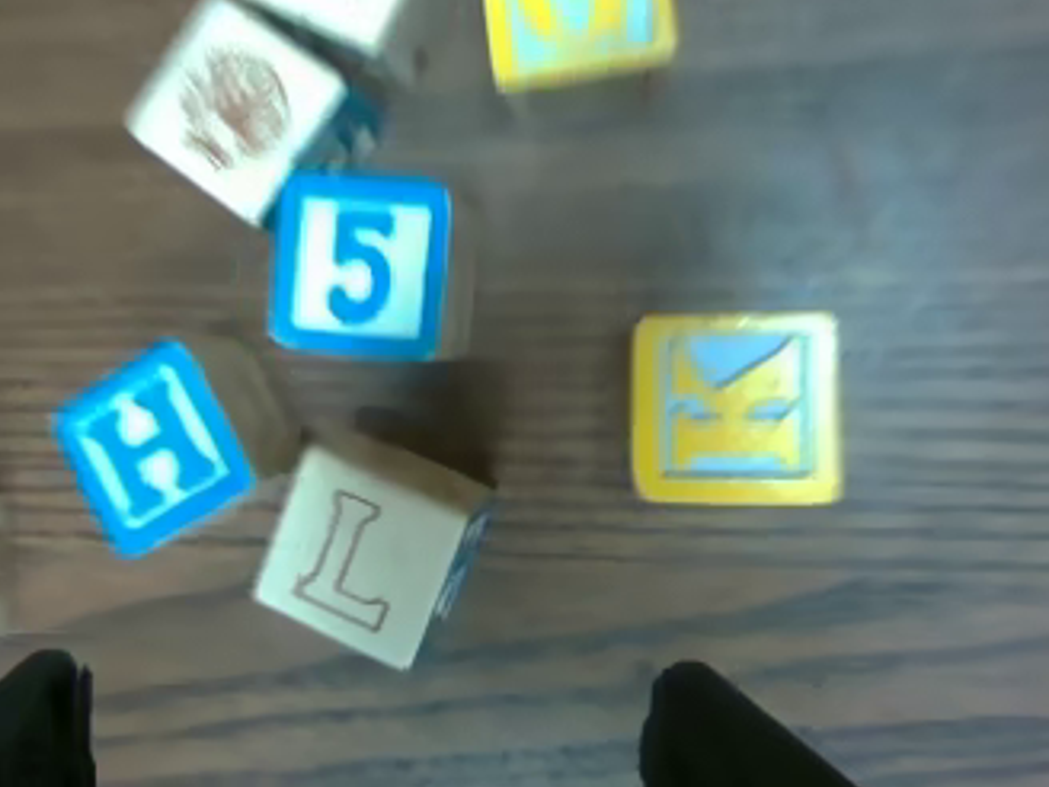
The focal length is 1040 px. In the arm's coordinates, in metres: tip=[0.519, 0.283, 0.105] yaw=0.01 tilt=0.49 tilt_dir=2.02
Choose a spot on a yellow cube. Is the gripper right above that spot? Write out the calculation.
Yellow cube: pixel (733, 372)
Going straight down, the gripper lands at: (517, 520)
Offset right in the picture ≈ 0.036 m
Offset up in the picture ≈ 0.030 m
Picture right, in the arm's axes = (cos(yaw), sin(yaw)) = (cos(0.01), sin(0.01)) = (1.000, 0.010)
Picture up, in the arm's axes = (-sin(yaw), cos(yaw)) = (-0.010, 1.000)
Move = offset right × picture right + offset up × picture up = 0.036 × (1.000, 0.010) + 0.030 × (-0.010, 1.000) = (0.036, 0.030) m
New position = tip + move = (0.519, 0.283) + (0.036, 0.030) = (0.555, 0.313) m
Length of the move = √(0.036² + 0.030²) = 0.047 m
Lined up (within 0.02 m)? 0.047 ≥ 0.02, so no
